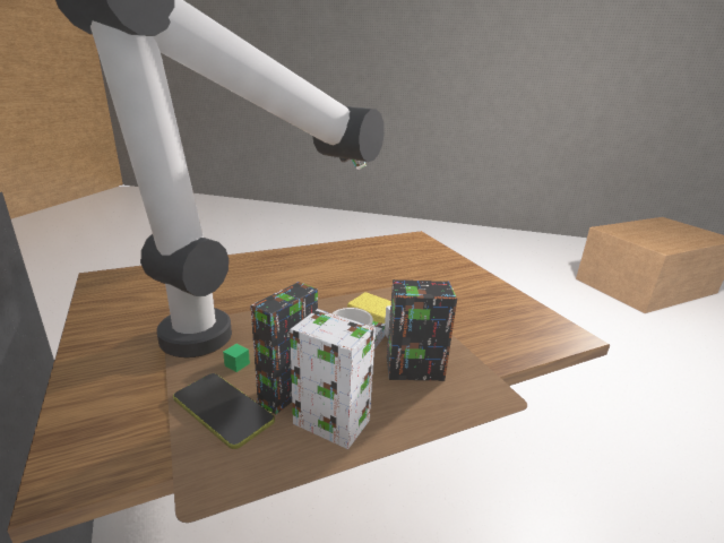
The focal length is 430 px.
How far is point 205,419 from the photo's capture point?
62.4cm

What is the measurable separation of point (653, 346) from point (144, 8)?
8.309ft

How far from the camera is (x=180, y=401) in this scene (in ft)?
2.150

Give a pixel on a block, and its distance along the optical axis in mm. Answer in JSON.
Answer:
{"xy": [236, 358], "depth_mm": 725}

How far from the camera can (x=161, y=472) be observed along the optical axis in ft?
1.810

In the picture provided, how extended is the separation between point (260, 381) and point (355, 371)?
172 millimetres

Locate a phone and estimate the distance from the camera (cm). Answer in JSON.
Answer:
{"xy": [224, 410], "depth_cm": 64.2}

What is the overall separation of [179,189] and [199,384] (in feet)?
1.004

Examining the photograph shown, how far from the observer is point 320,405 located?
0.590 meters

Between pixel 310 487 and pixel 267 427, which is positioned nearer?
pixel 267 427

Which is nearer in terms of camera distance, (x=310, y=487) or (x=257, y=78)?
(x=257, y=78)

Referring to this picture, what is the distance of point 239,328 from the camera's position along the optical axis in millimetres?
857

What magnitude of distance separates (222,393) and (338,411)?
0.211 meters

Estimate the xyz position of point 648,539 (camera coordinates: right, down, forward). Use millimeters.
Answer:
(844, 787, 1280)

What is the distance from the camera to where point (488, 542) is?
1.250 metres

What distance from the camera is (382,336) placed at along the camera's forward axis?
2.769 feet

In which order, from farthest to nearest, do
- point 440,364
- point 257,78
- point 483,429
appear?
point 483,429, point 440,364, point 257,78

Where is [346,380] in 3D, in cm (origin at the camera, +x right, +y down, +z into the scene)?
(-1.9, 13.8, 54.9)

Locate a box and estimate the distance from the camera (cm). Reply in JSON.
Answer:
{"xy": [276, 342], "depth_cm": 60.2}

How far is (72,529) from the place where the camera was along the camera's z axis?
105.7 centimetres
